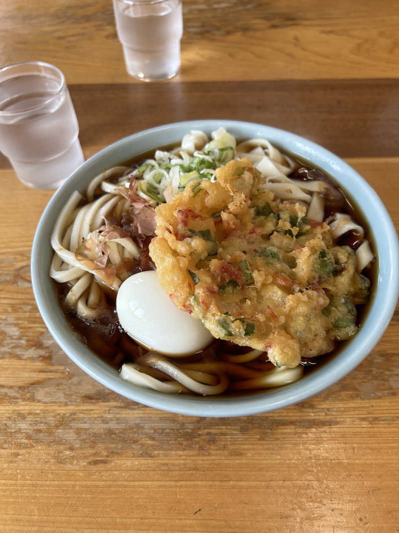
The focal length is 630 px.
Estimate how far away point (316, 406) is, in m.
0.33
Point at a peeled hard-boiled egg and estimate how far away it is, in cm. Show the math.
Pixel: (158, 318)
Edge pixels: (119, 287), (197, 351)
Size in the image = sqrt((197 - 119)**2 + (351 - 287)**2) = 101 px
Real size ~ 5.4 cm
Distance from the camera = focal length * real size / size in the image = 630 * 5.4 / 101 = 33.7 cm
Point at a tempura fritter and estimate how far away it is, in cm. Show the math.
Pixel: (256, 267)
Edge pixels: (164, 204), (350, 334)
Size in the image = sqrt((350 - 164)**2 + (334 - 204)**2) = 227 px
Real size ~ 11.9 cm
Distance from the camera = focal length * real size / size in the image = 630 * 11.9 / 227 = 33.0 cm
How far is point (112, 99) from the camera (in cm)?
48.6
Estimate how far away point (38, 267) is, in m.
0.35
